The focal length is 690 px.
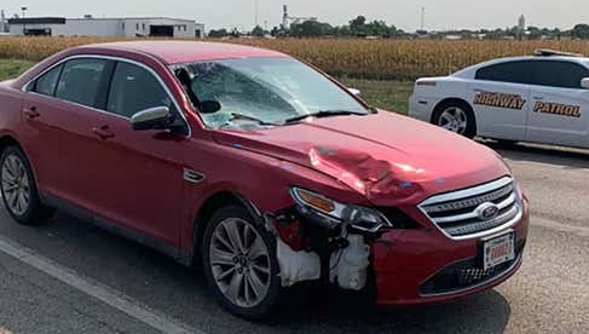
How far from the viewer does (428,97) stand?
445 inches

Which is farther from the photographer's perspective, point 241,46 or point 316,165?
point 241,46

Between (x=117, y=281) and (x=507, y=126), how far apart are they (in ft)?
23.9

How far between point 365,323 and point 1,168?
389cm

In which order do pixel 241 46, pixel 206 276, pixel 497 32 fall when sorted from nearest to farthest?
pixel 206 276
pixel 241 46
pixel 497 32

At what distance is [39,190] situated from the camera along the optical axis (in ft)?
18.9

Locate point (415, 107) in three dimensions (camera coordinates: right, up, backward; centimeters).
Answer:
(202, 100, -1155)

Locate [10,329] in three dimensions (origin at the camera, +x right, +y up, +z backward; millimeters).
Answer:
(-1598, -915, -3941)

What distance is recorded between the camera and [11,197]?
20.2ft

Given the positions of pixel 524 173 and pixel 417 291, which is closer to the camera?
pixel 417 291

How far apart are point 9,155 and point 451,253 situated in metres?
4.23

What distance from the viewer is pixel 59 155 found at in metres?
5.44

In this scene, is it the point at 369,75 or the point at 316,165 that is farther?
the point at 369,75

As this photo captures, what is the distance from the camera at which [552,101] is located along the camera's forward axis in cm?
980

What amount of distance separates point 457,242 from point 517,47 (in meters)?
22.5

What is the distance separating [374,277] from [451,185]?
2.14ft

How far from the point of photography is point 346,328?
12.9ft

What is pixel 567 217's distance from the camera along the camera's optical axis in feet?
20.9

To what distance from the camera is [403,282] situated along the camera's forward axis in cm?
357

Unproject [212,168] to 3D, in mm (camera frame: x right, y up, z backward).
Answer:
(-483, -11, -4088)

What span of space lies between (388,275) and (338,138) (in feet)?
3.28

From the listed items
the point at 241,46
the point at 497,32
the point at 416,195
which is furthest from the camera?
the point at 497,32

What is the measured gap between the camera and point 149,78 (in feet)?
15.8
